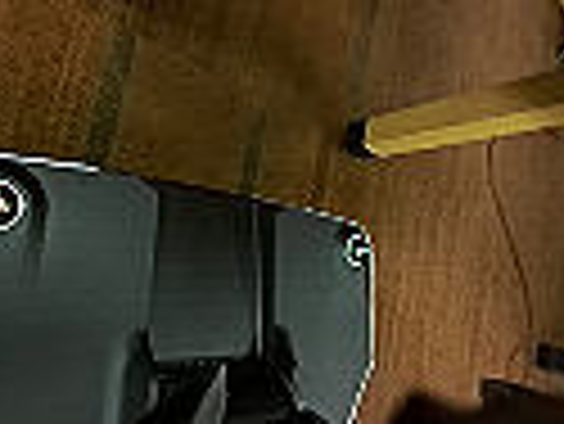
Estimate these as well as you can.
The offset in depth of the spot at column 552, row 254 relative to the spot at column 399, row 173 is seventy-six centimetres.
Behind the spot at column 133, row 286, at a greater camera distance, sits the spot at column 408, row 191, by eighty-one centimetres.
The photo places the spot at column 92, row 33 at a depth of seventy-three centimetres.
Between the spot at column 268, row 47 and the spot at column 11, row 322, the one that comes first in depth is the spot at column 11, row 322.
